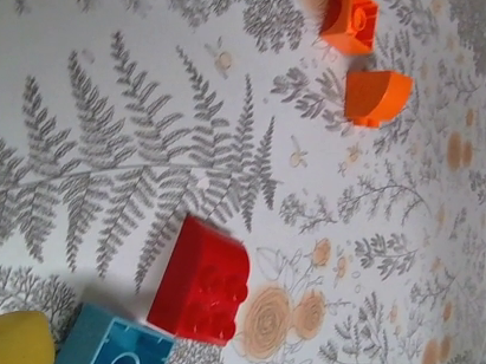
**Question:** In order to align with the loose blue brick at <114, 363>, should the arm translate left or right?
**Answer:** Left

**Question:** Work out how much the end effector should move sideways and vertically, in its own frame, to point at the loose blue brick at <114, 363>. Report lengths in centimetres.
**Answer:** 5.6 centimetres left / 6.0 centimetres down

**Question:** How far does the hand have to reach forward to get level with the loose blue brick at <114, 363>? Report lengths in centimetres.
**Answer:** 4.2 centimetres

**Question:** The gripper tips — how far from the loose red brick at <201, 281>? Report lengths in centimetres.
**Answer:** 9.8 centimetres

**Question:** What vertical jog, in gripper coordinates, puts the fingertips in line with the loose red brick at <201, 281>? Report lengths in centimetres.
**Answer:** 5.4 centimetres down

